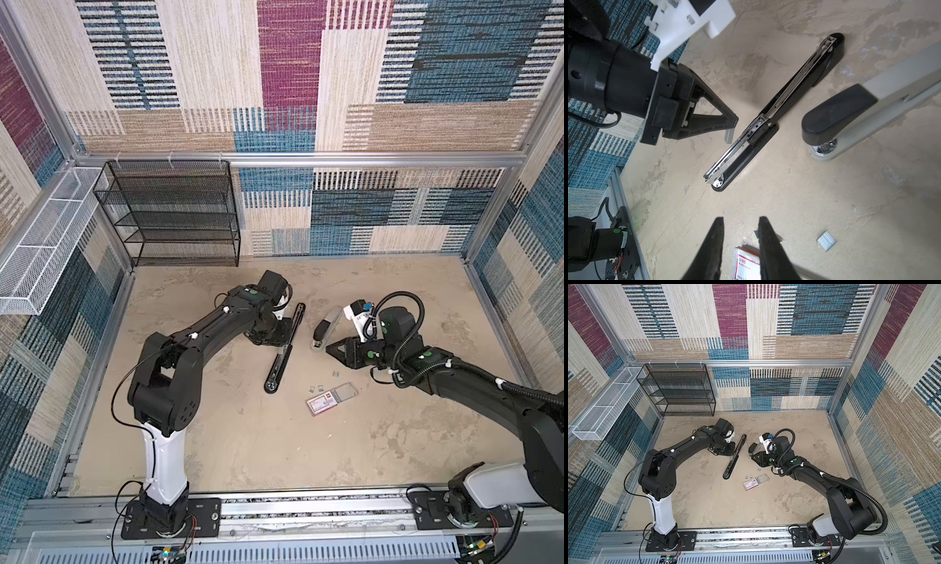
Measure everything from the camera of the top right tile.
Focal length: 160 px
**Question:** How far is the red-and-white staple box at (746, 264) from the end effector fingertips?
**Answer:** around 15.0 cm

